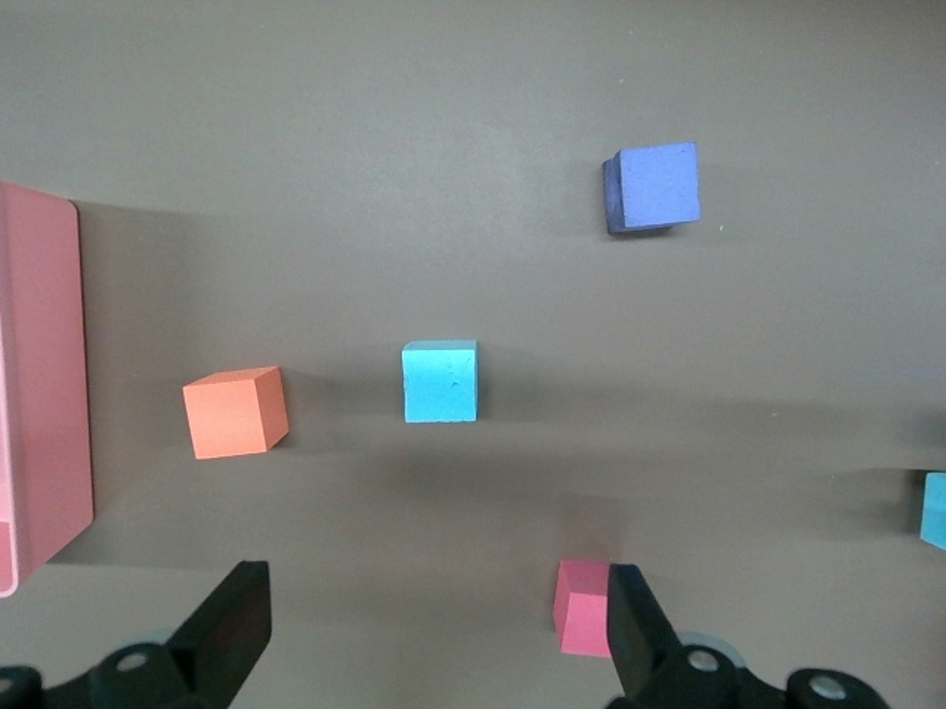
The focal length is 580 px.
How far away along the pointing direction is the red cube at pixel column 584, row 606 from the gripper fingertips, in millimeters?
Close to 313 mm.
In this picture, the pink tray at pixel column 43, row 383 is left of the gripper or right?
Going by the photo, left.
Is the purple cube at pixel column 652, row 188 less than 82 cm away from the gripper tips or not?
yes
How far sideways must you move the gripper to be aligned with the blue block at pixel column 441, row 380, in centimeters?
Maybe 1.9 cm to the left.
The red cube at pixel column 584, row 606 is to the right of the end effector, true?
yes
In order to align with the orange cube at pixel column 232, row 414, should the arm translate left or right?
Left.
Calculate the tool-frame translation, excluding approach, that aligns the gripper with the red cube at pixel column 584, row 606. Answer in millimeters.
It's 102 mm to the right and 178 mm down in the gripper's frame.
